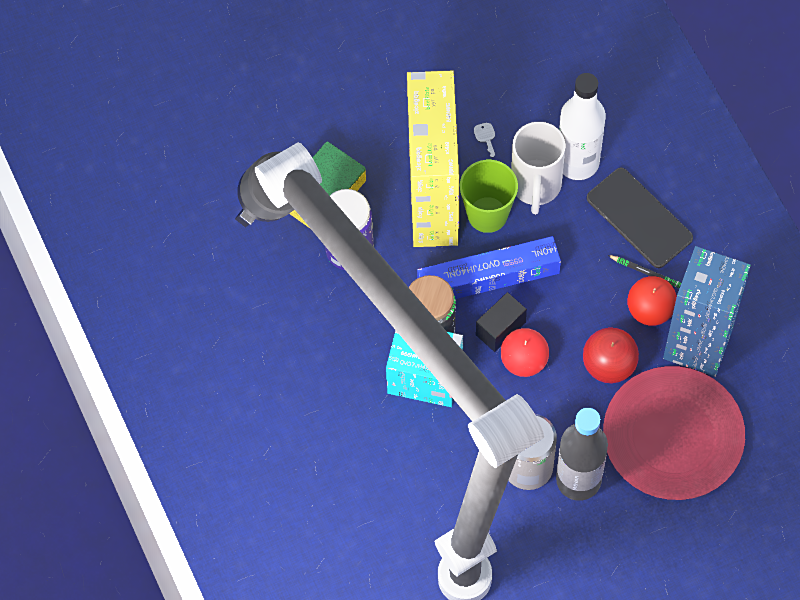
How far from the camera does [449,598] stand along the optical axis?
3171 mm

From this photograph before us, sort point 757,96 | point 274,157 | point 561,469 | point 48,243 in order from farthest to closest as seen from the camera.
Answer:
point 757,96, point 48,243, point 561,469, point 274,157

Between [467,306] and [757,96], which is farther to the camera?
[757,96]

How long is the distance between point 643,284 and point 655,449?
22.2 cm

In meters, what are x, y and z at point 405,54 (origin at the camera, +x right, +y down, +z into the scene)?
(0.008, -0.349, 3.491)

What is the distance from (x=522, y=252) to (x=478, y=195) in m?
0.119

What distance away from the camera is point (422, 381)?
3.219 meters

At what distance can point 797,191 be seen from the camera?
4.082 metres

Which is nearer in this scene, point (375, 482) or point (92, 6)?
point (375, 482)

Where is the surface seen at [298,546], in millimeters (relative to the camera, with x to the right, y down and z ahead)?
(-133, 323, 3212)

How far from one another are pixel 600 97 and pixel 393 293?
3.042 ft

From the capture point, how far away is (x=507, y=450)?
2.473 m

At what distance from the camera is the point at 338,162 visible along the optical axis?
338.3cm

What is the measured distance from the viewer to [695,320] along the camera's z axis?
315.0cm

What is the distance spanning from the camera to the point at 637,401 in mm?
3272

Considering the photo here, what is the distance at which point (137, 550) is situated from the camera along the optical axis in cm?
386.2

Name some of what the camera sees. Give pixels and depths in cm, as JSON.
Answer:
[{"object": "plate", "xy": [674, 433], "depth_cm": 325.9}, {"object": "bottle", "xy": [582, 457], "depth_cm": 308.9}]

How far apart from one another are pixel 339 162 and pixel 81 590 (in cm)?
89.1
